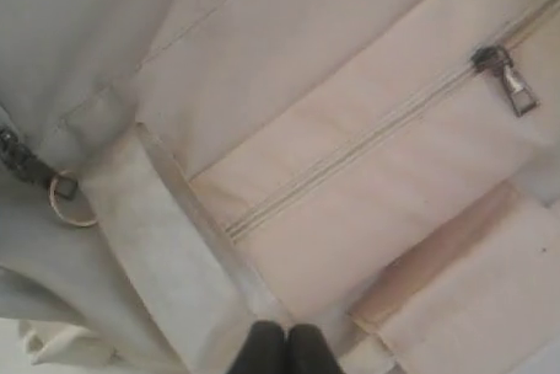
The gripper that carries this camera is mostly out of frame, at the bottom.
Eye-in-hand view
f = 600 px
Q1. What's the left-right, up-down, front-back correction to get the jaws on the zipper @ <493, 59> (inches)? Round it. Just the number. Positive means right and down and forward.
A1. [+4, -2, +7]

